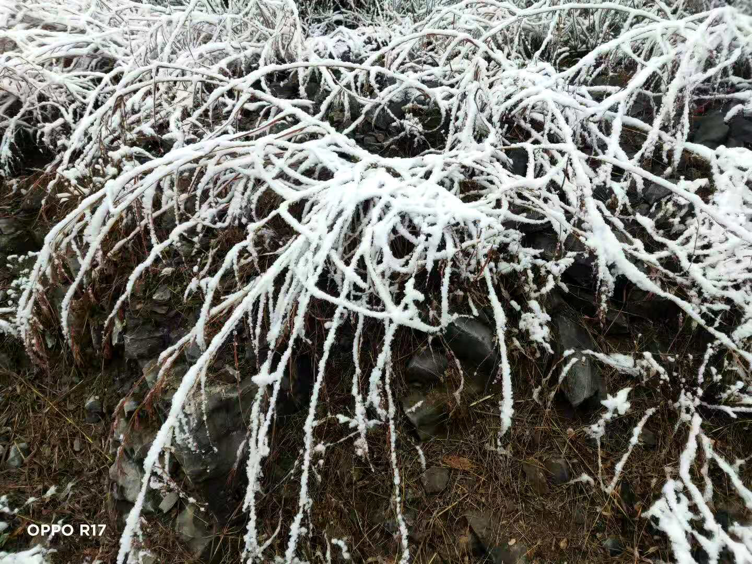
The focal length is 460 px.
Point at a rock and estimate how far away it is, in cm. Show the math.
Location: (214, 438)
Edge pixels: (210, 507), (225, 384)
Apparent size = √((225 - 210)² + (507 - 384)²) = 124 px
Physical size ≈ 25.0 cm
Distance from the camera = focal length · physical size / apparent size = 460 · 25.0 / 124 = 92.7 cm
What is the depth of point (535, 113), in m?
1.191
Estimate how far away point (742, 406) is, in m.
0.920
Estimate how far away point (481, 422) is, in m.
0.954
